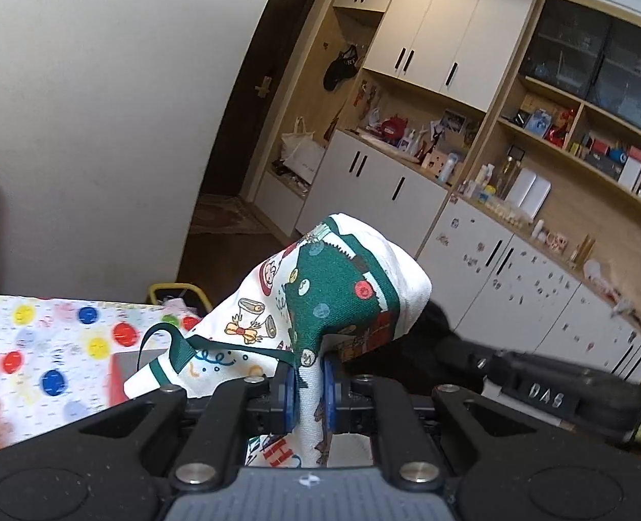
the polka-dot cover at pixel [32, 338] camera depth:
44 cm
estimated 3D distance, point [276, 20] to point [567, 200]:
248 cm
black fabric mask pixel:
Not in the image
